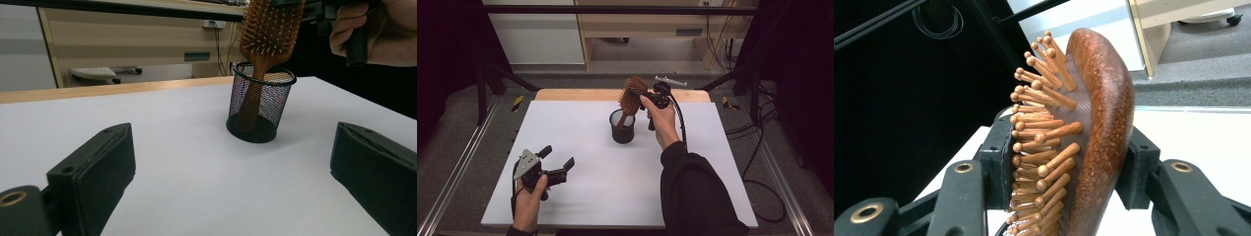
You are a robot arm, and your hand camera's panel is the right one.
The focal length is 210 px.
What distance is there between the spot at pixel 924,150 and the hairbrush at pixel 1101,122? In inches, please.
54.1 inches

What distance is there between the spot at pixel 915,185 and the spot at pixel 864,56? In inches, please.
28.1 inches

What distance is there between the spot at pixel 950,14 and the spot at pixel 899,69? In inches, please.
17.3 inches

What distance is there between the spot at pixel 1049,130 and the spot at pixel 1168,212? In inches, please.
2.0 inches

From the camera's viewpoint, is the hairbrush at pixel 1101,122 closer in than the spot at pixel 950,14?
yes

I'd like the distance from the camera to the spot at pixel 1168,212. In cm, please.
6.8 centimetres

